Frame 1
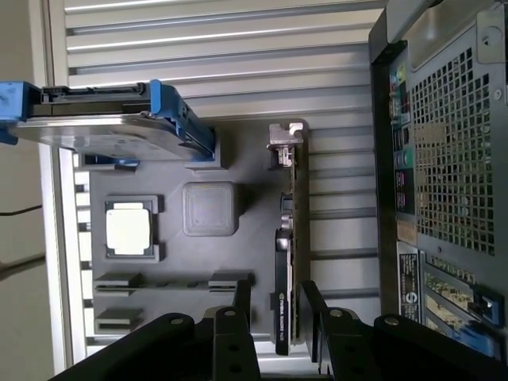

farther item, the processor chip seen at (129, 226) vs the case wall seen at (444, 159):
the processor chip
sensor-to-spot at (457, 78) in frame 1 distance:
0.177 m
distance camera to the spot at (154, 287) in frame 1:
0.294 m
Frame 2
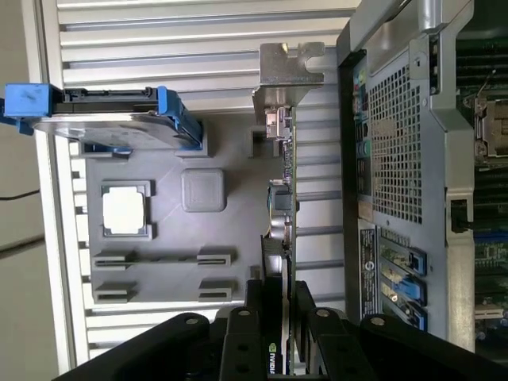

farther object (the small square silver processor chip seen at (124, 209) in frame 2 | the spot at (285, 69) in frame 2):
the small square silver processor chip seen at (124, 209) in frame 2
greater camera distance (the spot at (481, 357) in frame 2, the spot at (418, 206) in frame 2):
the spot at (418, 206) in frame 2
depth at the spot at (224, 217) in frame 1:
0.164 m
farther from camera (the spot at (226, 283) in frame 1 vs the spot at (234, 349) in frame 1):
the spot at (226, 283) in frame 1
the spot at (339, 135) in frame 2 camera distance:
0.344 m
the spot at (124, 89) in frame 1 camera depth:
0.154 m
